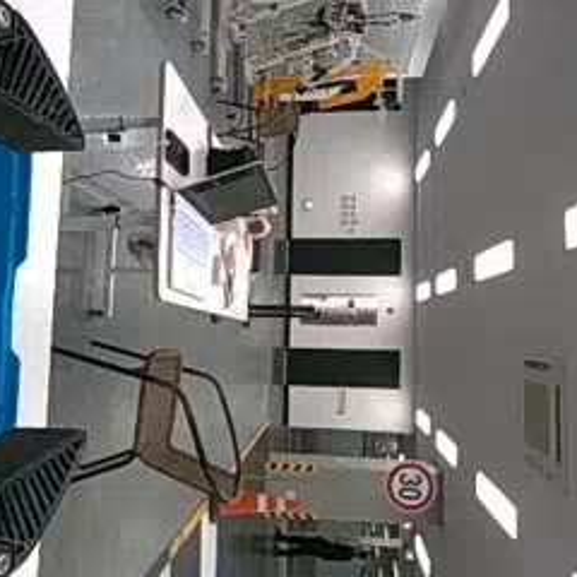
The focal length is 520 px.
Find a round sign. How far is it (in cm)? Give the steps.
Location: (412, 486)
Opposite edges: (385, 488), (436, 488)
Size in the image = 436 - 385 = 51 px
Physical size ≈ 44.7 cm
Depth = focal length × physical size / size in the image = 520 × 44.7 / 51 = 455.8 cm
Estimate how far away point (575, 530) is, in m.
3.473
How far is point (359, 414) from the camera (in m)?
9.911
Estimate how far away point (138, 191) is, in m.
3.010
